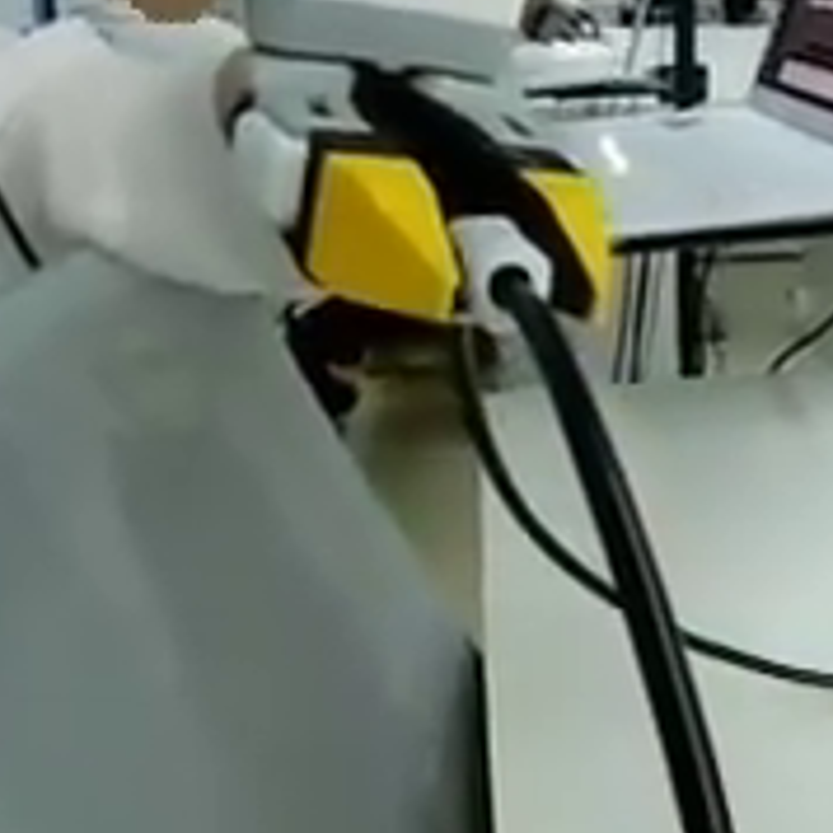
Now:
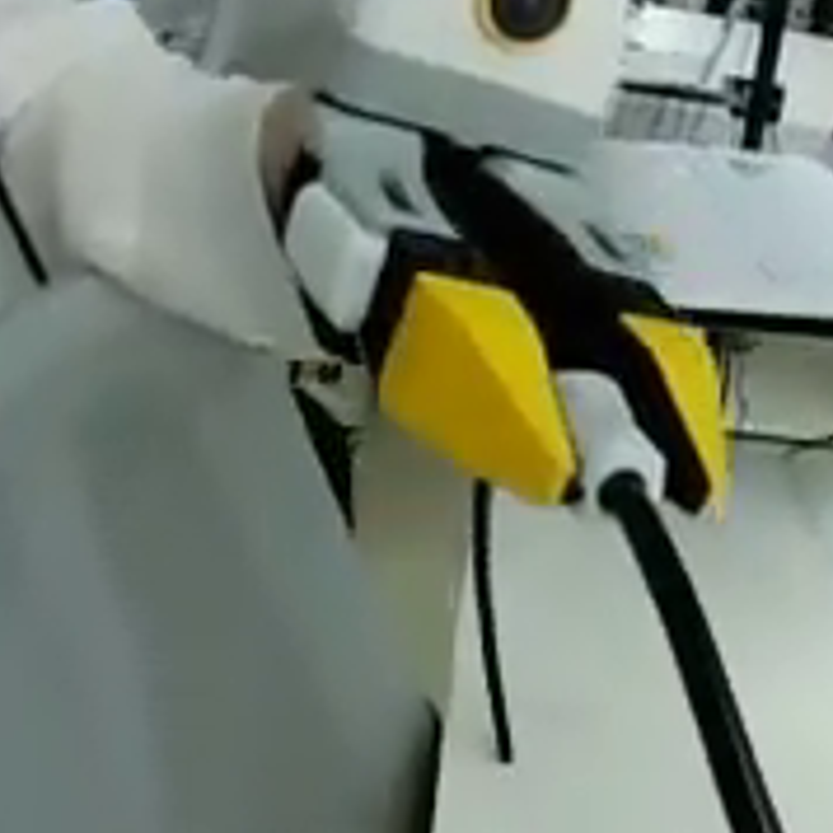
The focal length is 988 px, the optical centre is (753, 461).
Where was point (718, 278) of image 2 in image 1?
[664, 208]
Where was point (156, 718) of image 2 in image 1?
[197, 641]
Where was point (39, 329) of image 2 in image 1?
[42, 299]
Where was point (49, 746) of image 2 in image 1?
[96, 665]
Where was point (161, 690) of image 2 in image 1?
[198, 616]
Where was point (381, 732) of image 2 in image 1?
[419, 662]
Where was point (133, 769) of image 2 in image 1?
[180, 689]
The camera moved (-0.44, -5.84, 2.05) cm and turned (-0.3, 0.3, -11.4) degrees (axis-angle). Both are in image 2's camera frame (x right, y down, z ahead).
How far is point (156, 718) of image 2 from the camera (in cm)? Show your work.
Match in image 1: (197, 641)
Lens distortion: too large to triangulate
Depth by eye: about 25.3 cm
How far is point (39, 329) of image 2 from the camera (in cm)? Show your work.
Match in image 1: (42, 299)
Lens distortion: too large to triangulate
Depth by eye: about 22.6 cm
